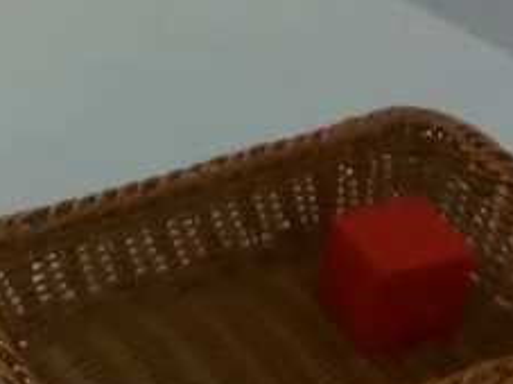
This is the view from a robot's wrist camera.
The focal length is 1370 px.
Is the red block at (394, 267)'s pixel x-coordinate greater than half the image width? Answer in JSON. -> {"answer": "yes"}
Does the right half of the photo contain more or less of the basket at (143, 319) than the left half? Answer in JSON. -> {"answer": "less"}
